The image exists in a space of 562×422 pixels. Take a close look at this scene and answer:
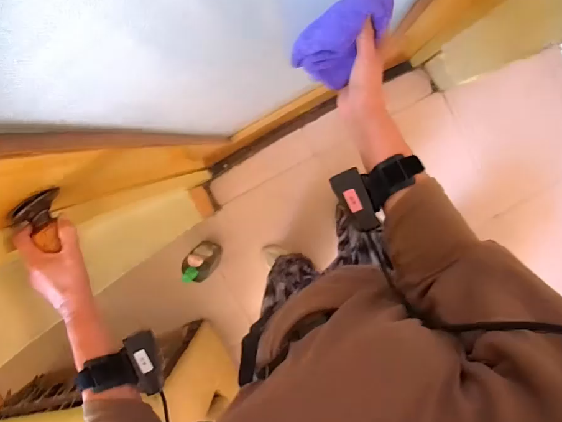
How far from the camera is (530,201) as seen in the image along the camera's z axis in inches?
44.55

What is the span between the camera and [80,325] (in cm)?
35.4

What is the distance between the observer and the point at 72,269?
1.179 feet

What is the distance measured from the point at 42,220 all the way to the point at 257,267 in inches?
37.54

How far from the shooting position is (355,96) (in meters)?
0.401

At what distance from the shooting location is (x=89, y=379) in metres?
0.338

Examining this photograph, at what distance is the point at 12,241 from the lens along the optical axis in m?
0.353

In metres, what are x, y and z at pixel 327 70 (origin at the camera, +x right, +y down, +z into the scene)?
(0.057, -0.169, 0.438)

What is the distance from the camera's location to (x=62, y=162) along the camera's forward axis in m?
0.332

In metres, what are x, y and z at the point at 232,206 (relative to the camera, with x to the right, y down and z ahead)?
(-0.167, -0.015, 1.320)

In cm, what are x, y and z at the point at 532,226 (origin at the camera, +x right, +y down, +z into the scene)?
(89.5, 4.0, 115.1)

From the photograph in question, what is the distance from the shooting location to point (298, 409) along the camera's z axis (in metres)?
0.235

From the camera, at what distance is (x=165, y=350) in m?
1.147
